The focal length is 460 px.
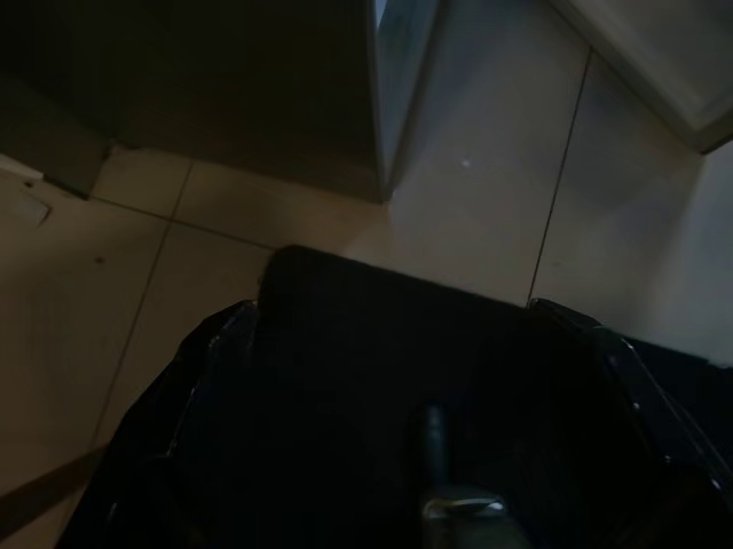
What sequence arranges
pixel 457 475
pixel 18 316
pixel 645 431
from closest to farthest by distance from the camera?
1. pixel 645 431
2. pixel 457 475
3. pixel 18 316

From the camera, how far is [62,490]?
1.700ft

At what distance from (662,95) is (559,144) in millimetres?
159

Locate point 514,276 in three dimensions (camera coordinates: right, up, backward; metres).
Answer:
(0.232, -0.001, -0.711)

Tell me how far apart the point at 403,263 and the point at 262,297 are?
23.7cm

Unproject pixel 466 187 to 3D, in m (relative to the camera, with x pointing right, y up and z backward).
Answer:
(0.163, 0.143, -0.740)

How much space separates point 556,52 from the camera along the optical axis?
0.767m

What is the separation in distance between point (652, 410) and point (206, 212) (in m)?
0.806

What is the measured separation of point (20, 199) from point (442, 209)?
30.05 inches

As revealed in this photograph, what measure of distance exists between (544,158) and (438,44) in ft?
0.883

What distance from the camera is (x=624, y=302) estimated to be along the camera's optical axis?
0.693 metres

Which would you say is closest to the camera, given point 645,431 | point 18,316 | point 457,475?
point 645,431

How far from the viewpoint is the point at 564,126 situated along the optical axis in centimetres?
74.7

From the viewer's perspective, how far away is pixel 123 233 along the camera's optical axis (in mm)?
806

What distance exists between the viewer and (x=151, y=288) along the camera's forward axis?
0.783m

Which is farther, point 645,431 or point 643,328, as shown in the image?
point 643,328

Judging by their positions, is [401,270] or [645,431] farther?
[401,270]

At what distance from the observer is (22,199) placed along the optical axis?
0.831 m

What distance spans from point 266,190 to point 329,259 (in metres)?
0.170

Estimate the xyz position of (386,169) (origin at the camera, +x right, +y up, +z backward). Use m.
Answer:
(0.030, 0.152, -0.660)

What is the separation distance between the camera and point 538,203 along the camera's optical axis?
0.729m

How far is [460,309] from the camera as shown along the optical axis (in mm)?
707
